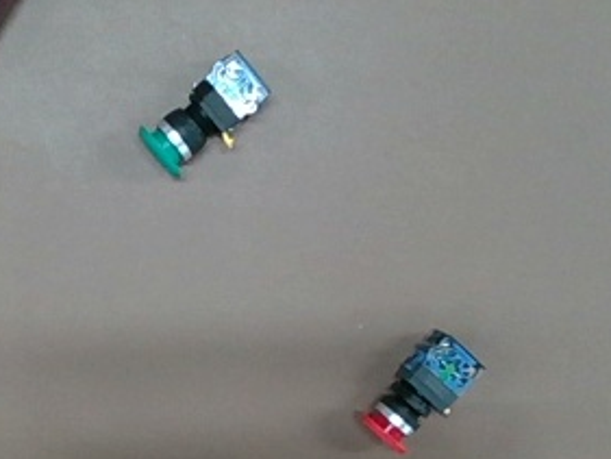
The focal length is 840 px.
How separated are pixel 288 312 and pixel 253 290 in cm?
2.7

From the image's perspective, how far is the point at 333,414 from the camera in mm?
557

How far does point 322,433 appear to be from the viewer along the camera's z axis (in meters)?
0.557

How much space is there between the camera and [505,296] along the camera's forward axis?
1.865 ft

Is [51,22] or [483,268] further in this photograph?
[483,268]

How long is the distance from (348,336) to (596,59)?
23.1 cm

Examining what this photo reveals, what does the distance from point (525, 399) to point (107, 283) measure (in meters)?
0.286

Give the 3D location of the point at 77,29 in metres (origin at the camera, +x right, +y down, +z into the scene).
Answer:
(-0.142, -0.124, 0.521)

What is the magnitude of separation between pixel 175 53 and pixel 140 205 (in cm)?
9.7

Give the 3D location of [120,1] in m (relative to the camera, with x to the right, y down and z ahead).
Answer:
(-0.115, -0.140, 0.524)

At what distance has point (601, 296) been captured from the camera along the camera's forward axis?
0.577 m

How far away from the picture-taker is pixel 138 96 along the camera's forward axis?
1.734 ft

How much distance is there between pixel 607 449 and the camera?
1.916 ft

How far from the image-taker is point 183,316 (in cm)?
54.0

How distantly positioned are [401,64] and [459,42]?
39 millimetres

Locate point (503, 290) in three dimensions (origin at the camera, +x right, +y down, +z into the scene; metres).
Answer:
(0.126, 0.041, 0.568)

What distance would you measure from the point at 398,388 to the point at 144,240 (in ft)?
0.620

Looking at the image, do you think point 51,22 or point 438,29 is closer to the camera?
point 51,22

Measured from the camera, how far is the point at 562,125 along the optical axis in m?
0.567

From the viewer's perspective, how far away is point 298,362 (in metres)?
0.552
